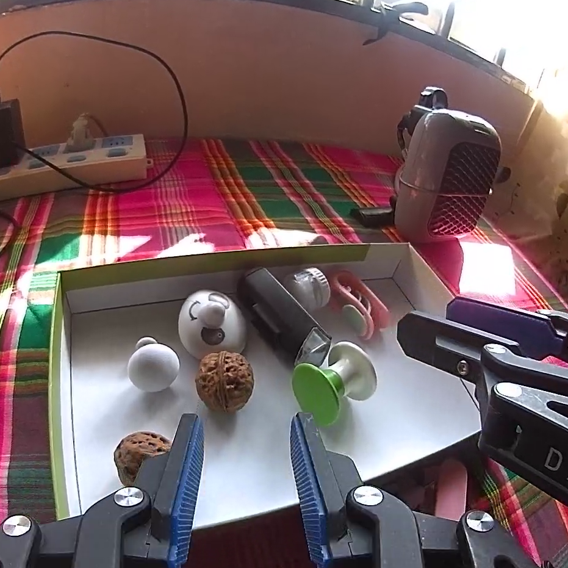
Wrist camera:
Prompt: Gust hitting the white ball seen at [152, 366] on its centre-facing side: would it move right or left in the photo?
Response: left

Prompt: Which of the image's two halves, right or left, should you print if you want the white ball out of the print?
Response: right

